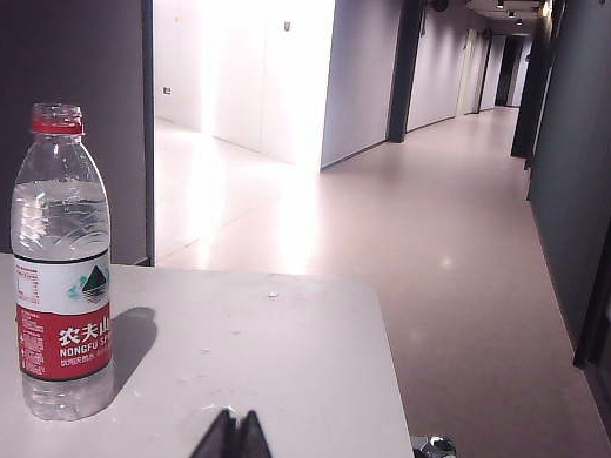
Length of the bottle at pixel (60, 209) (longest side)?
0.23 m

